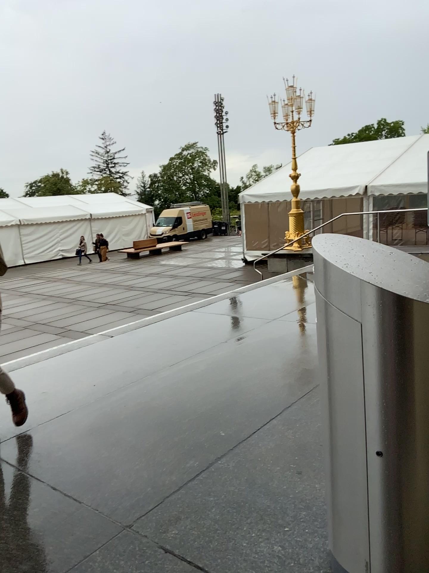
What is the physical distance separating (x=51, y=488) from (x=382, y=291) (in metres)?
2.07

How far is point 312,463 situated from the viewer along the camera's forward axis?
2.56 meters

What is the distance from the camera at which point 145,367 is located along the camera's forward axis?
416cm

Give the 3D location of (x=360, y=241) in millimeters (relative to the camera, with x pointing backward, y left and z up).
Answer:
(-1801, -547, 163)

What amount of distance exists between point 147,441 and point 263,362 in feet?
4.88

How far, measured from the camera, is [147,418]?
327 cm

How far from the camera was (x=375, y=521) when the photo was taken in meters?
1.57

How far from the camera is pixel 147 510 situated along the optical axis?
229cm

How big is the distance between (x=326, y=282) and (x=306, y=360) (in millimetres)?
2689

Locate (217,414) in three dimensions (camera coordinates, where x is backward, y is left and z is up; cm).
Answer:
(-326, -1, -89)

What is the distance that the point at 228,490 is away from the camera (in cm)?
239

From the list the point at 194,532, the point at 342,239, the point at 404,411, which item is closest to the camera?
the point at 404,411

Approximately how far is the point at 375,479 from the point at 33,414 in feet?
8.57

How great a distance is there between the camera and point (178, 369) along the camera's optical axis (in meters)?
4.12

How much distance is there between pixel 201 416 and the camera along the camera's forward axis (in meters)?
3.25

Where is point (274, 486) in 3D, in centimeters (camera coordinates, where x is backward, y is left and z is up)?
(-239, -30, -101)

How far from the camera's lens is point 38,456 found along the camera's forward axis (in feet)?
9.45

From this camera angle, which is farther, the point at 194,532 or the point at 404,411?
the point at 194,532

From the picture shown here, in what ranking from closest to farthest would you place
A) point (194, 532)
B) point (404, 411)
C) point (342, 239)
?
point (404, 411) < point (342, 239) < point (194, 532)

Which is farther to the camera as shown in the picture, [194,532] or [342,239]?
[194,532]

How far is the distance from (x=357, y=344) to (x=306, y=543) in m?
1.02

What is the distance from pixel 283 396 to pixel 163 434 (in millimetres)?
942
